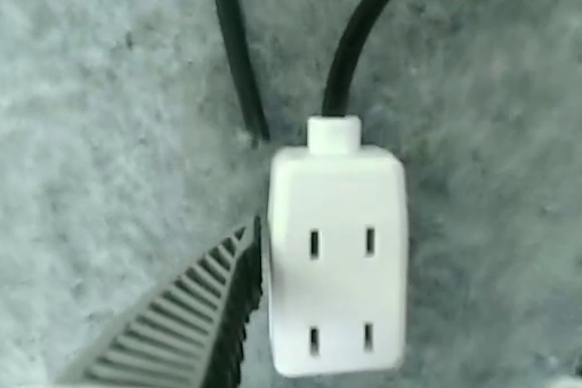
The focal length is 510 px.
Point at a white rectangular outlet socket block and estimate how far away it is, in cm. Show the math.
Pixel: (338, 209)
Endpoints: (338, 119), (338, 372)
Apparent size = 372 − 119 = 253 px
Physical size ≈ 5.4 cm
Depth = focal length × physical size ÷ apparent size = 510 × 5.4 ÷ 253 = 10.9 cm
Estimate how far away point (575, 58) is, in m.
0.12
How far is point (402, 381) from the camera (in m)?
0.14
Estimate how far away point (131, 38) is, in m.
0.11
